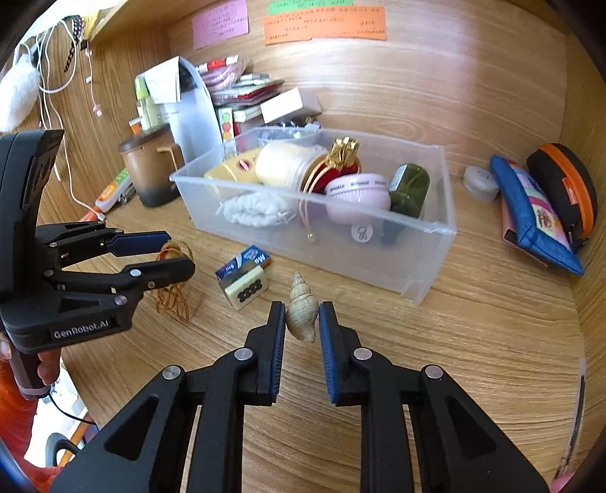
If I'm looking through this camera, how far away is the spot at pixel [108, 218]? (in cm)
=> roughly 31.5cm
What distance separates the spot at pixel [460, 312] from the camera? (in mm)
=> roughly 155mm
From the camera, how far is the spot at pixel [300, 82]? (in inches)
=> roughly 12.8in
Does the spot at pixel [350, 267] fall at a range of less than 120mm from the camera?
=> no
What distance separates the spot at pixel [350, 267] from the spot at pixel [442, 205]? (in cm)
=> roughly 8.8cm
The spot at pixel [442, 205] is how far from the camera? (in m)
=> roughly 0.146m
